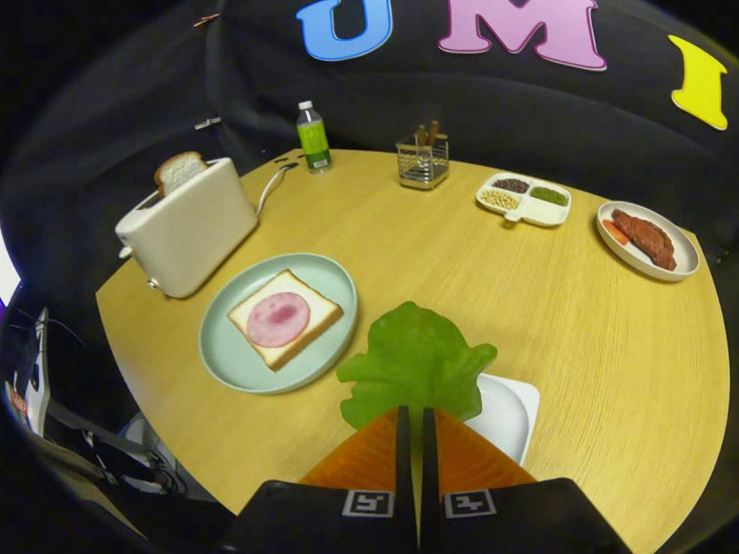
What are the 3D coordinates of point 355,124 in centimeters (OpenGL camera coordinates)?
(-5.6, 48.1, -72.6)

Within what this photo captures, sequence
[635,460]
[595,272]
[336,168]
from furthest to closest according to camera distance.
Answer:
[336,168] > [595,272] > [635,460]

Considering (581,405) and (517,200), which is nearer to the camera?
(581,405)

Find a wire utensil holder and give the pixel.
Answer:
(423, 161)

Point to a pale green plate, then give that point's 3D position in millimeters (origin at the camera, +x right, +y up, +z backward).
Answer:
(232, 368), at (-151, -107, -283)

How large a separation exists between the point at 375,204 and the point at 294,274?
22.0cm

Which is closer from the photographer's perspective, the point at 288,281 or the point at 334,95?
the point at 288,281

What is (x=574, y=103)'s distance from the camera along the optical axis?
15.00 inches

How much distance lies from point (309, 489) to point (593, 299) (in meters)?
0.347

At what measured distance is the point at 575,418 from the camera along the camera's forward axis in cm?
18.0

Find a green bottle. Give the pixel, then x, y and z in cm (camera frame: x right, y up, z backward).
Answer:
(314, 138), at (-14.0, 36.4, -61.2)

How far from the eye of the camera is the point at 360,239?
43.4cm

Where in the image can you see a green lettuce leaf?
[415,363]

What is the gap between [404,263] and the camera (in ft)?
1.242

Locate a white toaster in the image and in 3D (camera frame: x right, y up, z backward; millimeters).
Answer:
(188, 229), at (-266, 82, -372)

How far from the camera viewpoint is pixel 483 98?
0.491m

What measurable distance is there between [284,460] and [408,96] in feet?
2.583

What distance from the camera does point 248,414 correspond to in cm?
25.1

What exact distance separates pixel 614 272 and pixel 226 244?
574 millimetres

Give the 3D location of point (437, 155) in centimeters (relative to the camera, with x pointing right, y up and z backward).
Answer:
(11.9, 26.6, -51.3)

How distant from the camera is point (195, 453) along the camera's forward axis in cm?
22.1

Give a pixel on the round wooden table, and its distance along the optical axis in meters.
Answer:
(577, 341), 0.239 meters

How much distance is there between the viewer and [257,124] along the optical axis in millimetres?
915
